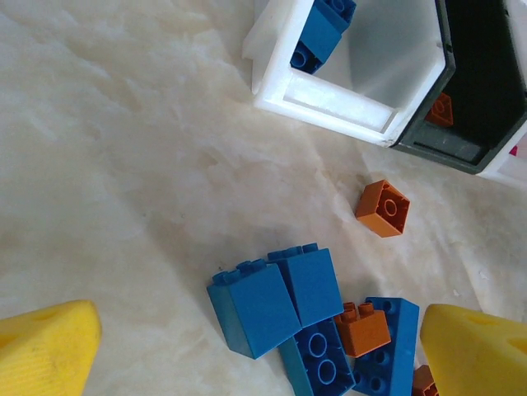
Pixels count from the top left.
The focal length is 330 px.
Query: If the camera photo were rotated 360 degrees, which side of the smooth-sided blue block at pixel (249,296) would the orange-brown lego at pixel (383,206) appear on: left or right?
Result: Right
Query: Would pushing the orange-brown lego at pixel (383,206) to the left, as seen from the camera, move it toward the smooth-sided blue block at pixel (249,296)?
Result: Yes
